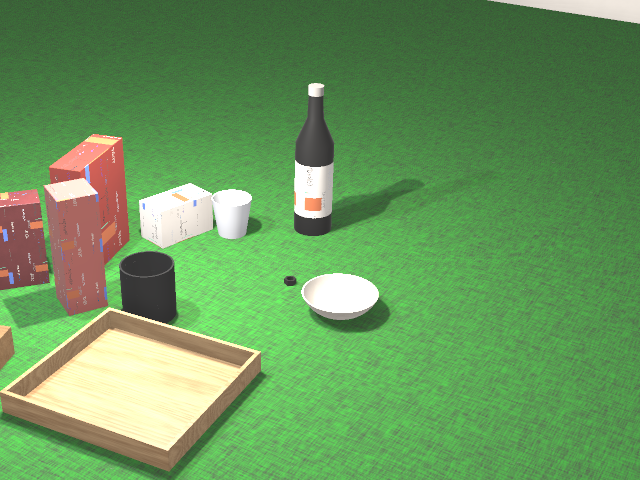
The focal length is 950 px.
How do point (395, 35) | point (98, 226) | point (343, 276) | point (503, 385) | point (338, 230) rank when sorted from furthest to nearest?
point (395, 35) → point (338, 230) → point (343, 276) → point (98, 226) → point (503, 385)

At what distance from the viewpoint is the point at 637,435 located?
4.500 feet

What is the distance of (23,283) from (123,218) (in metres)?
0.23

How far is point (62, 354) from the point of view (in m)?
1.47

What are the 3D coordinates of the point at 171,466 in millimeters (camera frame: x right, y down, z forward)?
(-200, 305, 1280)

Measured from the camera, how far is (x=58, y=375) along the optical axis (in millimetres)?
1458

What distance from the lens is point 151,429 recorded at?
53.12 inches

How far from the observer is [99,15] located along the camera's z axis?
338.1 centimetres

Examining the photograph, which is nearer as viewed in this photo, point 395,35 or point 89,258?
point 89,258

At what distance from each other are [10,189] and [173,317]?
659mm

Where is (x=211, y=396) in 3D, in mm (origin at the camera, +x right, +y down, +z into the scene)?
(-162, 234, 1421)

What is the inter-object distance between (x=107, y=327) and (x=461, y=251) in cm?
70.3

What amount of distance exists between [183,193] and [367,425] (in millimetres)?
704

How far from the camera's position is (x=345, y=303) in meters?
1.67

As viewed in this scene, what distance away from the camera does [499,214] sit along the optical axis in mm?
2015

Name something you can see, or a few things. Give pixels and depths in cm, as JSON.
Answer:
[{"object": "mug", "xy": [148, 290], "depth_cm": 155.8}, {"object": "cup", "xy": [231, 212], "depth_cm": 184.4}]

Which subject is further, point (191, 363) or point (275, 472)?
point (191, 363)

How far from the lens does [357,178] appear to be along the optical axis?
216.3 cm
